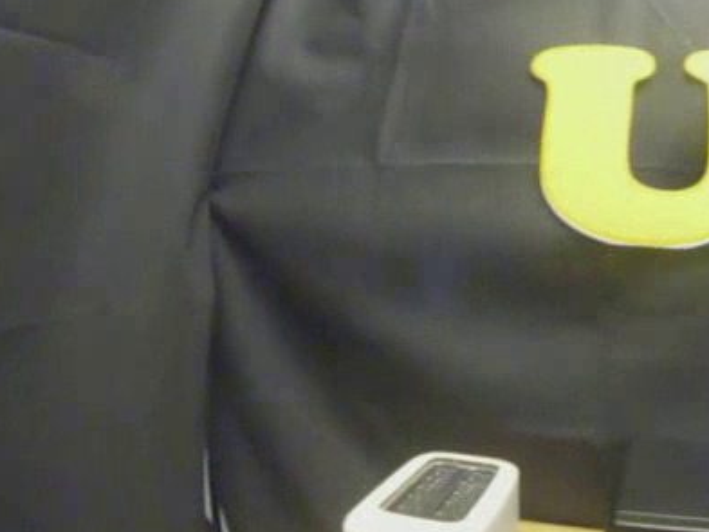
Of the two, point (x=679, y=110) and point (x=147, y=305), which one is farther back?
Point (x=147, y=305)
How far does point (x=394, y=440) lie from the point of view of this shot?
About 34.1 inches
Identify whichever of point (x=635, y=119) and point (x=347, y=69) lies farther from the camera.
Point (x=347, y=69)
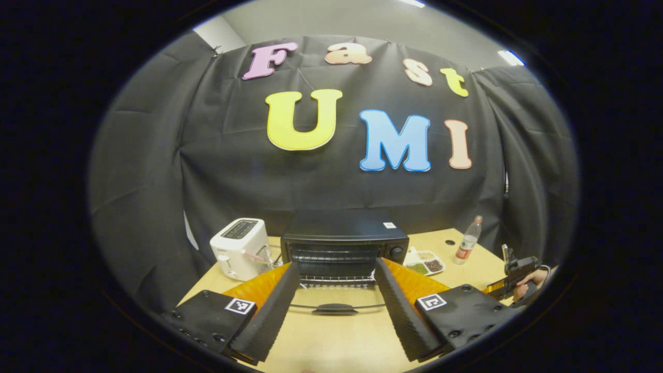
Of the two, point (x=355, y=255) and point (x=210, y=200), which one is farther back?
Point (x=210, y=200)
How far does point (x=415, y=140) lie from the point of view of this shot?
About 26.6 inches
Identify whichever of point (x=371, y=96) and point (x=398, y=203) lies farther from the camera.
Point (x=398, y=203)
